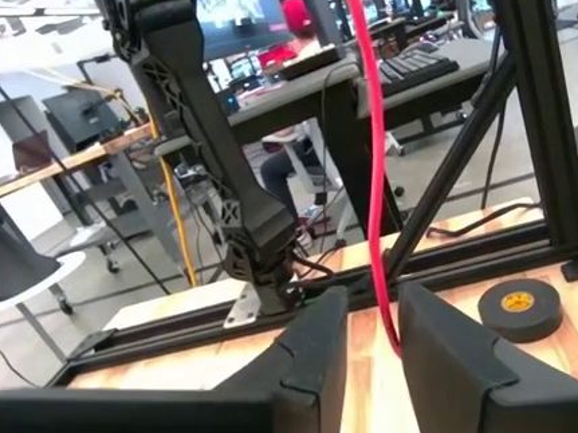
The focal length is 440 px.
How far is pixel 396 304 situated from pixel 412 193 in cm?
215.6

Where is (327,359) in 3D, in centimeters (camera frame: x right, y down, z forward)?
(0.6, 2.2, 6.5)

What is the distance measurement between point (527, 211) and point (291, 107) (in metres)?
0.498

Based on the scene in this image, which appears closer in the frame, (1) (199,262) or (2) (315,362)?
(2) (315,362)

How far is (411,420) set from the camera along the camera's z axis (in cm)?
36.1

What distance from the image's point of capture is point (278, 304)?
1.873ft

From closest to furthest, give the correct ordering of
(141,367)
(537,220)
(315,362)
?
1. (315,362)
2. (537,220)
3. (141,367)

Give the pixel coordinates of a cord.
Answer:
(377,184)

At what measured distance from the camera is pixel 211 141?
50.4 cm

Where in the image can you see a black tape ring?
[521, 308]

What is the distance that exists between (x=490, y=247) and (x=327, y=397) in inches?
20.24

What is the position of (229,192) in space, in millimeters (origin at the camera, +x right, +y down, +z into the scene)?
(-68, -28, 525)

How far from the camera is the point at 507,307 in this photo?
15.89 inches

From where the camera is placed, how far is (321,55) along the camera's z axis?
1.181 meters

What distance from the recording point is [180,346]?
0.632 meters

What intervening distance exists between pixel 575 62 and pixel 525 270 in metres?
4.271

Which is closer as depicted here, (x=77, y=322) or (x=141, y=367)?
(x=141, y=367)

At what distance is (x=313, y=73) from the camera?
1.140 meters

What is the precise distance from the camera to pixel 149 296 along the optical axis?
9.246 feet
